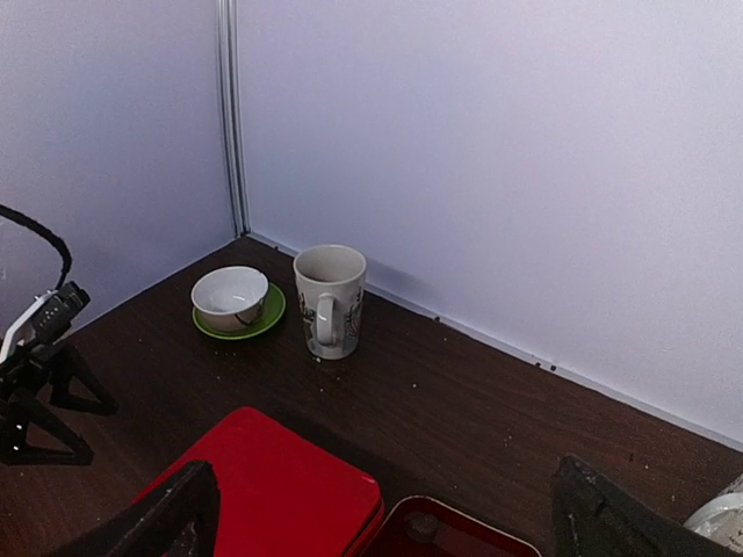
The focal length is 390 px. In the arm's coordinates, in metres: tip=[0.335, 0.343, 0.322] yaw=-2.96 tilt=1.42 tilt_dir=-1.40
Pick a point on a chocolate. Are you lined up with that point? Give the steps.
Chocolate: at (419, 525)
Spot straight below the gripper: below the picture
Offset right in the picture ≈ 0.052 m
Offset up in the picture ≈ 0.103 m
Picture right, in the arm's axes = (cos(yaw), sin(yaw)) = (cos(-2.96), sin(-2.96)) = (-0.984, -0.181)
Picture up, in the arm's axes = (-sin(yaw), cos(yaw)) = (0.181, -0.984)
Move = offset right * picture right + offset up * picture up = 0.052 * (-0.984, -0.181) + 0.103 * (0.181, -0.984) = (-0.033, -0.111) m
Goal = tip + move = (0.335, 0.343) + (-0.033, -0.111) = (0.302, 0.232) m
Length of the move = sqrt((-0.033)^2 + (-0.111)^2) = 0.116 m
Lined up (within 0.02 m)? 0.116 >= 0.02, so no
